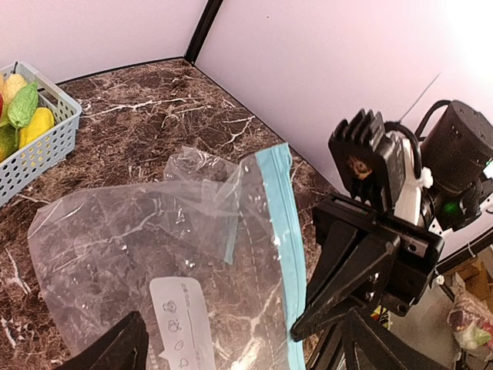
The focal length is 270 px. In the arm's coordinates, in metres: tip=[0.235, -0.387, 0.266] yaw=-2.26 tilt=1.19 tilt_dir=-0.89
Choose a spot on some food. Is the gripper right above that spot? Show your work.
Food: at (41, 122)
Where the gripper would land: (151, 356)
Gap right in the picture ≈ -0.241 m
Gap up in the picture ≈ 0.260 m
Picture right, in the arm's axes = (cos(yaw), sin(yaw)) = (cos(-2.26), sin(-2.26)) = (-0.636, -0.772)
Picture up, in the arm's axes = (-sin(yaw), cos(yaw)) = (0.772, -0.636)
Move = gap right × picture right + gap up × picture up = -0.241 × (-0.636, -0.772) + 0.260 × (0.772, -0.636) = (0.354, 0.021) m
Target = tip + move = (0.235, -0.387) + (0.354, 0.021) = (0.589, -0.366) m
Length of the move = √(0.354² + 0.021²) = 0.355 m
Lined up (within 0.02 m)? 0.355 ≥ 0.02, so no
